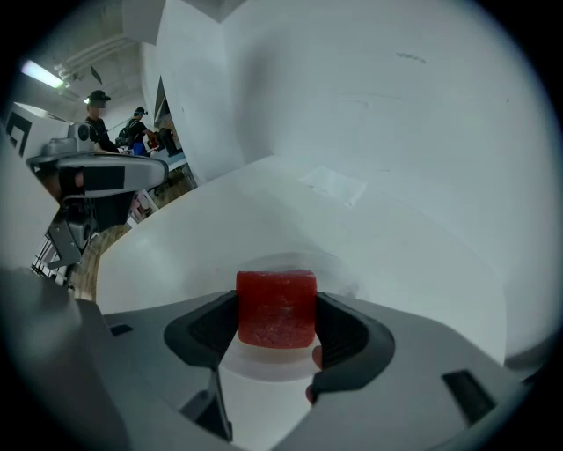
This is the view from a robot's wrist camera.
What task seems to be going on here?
The gripper seems to be picking up or placing a red block over a white table.
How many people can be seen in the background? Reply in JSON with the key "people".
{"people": 2}
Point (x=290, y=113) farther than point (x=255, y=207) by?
Around 4.9 centimeters, I think.
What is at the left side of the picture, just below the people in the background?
It looks like part of a white and black robot arm.
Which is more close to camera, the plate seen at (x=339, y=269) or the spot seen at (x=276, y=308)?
The spot seen at (x=276, y=308) is the nearer one.
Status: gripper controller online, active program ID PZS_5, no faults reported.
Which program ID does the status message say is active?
The active program ID is PZS_5.
